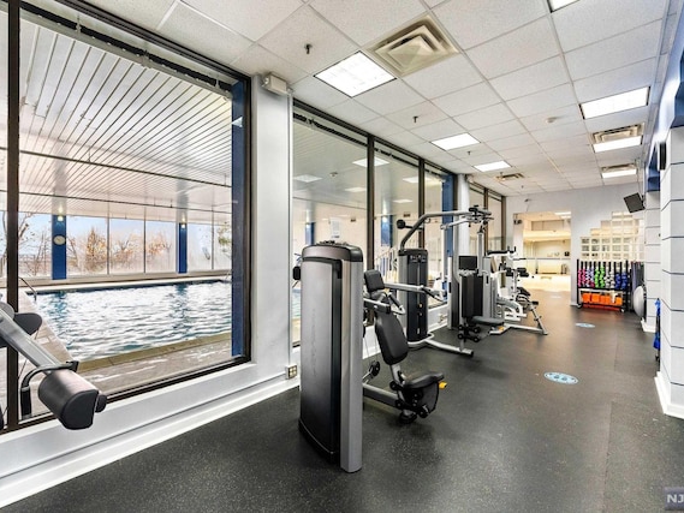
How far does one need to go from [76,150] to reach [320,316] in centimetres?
641

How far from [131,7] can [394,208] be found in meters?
9.74

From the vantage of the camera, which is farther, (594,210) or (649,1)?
(594,210)

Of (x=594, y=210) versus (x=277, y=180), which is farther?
(x=594, y=210)

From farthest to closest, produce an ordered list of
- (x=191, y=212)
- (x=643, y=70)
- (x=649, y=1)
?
(x=191, y=212), (x=643, y=70), (x=649, y=1)

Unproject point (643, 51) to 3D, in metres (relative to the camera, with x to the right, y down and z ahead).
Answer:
(2.51, -1.71, 2.76)

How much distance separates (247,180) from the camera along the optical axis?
317 centimetres

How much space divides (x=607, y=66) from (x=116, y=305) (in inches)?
419

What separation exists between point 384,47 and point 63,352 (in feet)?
17.9

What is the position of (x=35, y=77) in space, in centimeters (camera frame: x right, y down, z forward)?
(-325, -190, 336)

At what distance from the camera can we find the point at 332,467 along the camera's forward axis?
213 centimetres

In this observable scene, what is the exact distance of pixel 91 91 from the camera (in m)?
3.72

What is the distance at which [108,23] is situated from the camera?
7.73 ft

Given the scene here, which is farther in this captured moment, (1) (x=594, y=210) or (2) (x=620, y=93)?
(1) (x=594, y=210)

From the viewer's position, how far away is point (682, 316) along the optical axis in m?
2.84

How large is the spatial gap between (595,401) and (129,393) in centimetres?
404

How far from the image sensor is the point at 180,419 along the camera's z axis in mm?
2577

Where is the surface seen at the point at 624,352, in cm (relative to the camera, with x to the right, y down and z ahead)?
(389, 133, 456)

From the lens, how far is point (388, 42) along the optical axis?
2.67 metres

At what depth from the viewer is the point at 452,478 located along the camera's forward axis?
80.0 inches

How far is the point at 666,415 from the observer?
286 centimetres

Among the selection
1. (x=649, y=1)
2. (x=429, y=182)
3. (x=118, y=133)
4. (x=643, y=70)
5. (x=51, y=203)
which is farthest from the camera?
(x=51, y=203)

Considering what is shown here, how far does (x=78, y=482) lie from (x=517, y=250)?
10.4 metres
